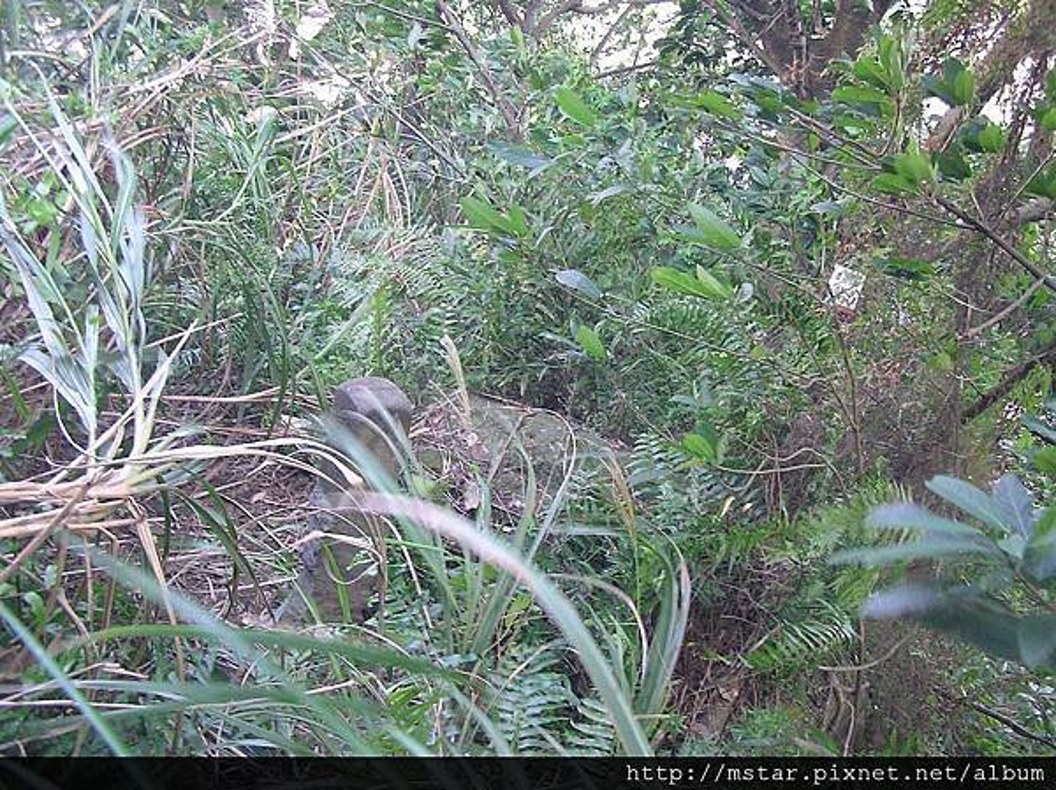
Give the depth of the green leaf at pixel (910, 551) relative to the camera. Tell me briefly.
1.1 m from the camera.

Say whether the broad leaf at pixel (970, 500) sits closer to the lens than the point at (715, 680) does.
yes

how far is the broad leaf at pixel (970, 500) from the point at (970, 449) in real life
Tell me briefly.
About 0.5 m apart.

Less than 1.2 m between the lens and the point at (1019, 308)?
no

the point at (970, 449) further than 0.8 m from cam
yes

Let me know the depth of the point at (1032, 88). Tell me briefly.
Depth: 1.7 m.

